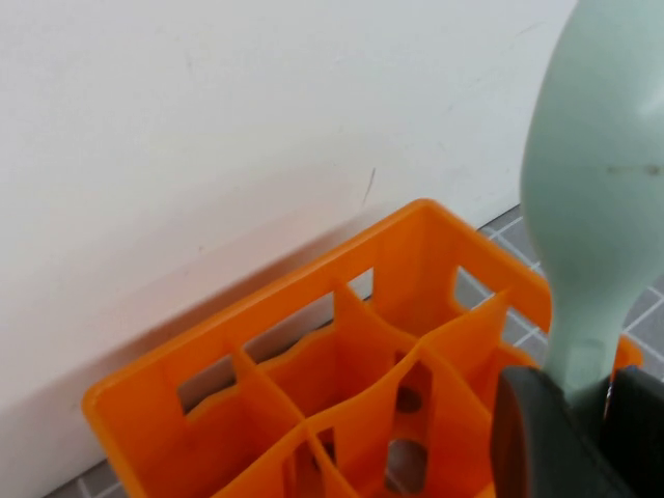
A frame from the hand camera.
spoon in view - True
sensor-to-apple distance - No apple in view
